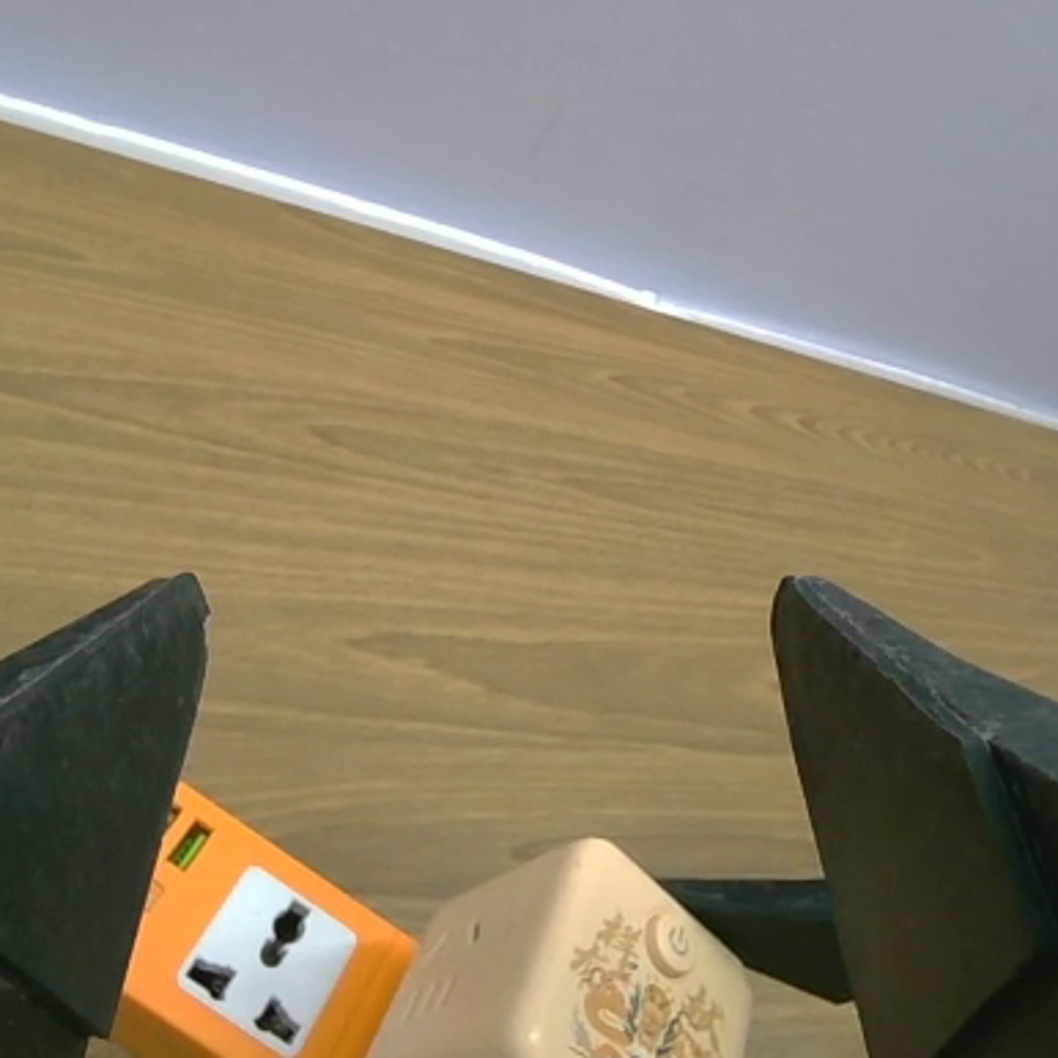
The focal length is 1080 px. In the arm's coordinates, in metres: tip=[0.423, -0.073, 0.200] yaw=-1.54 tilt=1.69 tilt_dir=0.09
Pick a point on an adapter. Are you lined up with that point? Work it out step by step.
Adapter: at (264, 974)
Going straight down, the gripper lands at: (196, 991)
Error right in the picture ≈ 0.015 m
Error up in the picture ≈ 0.007 m
Picture right, in the arm's axes = (cos(yaw), sin(yaw)) = (cos(-1.54), sin(-1.54)) = (0.031, -1.000)
Picture up, in the arm's axes = (-sin(yaw), cos(yaw)) = (1.000, 0.031)
Move = error right × picture right + error up × picture up = 0.015 × (0.031, -1.000) + 0.007 × (1.000, 0.031) = (0.007, -0.015) m
New position = tip + move = (0.423, -0.073) + (0.007, -0.015) = (0.430, -0.088) m
Length of the move = √(0.007² + (-0.015)²) = 0.017 m
Lined up (within 0.02 m)? 0.017 < 0.02, so yes
